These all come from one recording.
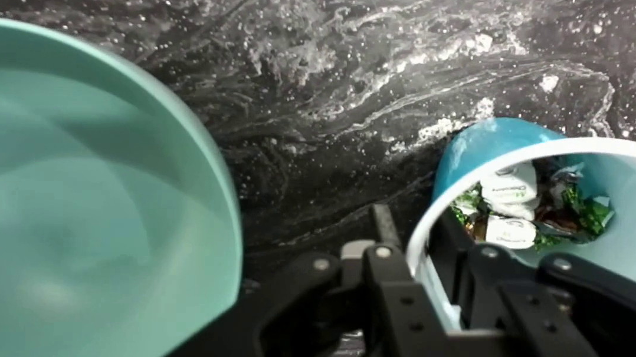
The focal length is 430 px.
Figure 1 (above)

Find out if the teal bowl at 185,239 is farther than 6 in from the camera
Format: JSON {"value": true}
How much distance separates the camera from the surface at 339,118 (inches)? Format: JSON {"value_in": 8.7}
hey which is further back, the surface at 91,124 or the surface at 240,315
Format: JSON {"value": "surface at 91,124"}
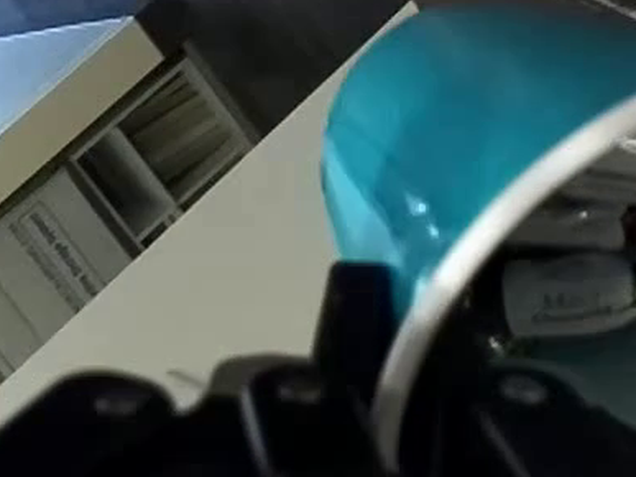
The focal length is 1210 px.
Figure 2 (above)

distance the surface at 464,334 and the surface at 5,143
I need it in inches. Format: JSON {"value_in": 103.6}
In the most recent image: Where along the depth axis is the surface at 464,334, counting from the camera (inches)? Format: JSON {"value_in": 5.8}
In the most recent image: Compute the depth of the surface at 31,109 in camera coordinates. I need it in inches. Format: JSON {"value_in": 105.5}
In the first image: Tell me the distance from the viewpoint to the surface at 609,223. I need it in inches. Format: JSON {"value_in": 7.7}
